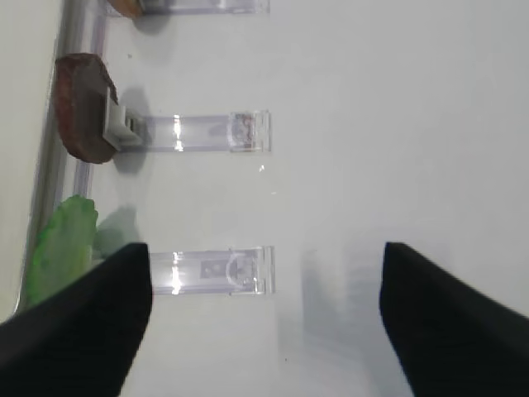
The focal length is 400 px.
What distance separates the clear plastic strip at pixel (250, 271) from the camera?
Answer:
Around 34.5 centimetres
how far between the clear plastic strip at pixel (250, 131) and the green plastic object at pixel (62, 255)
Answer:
Around 18.7 centimetres
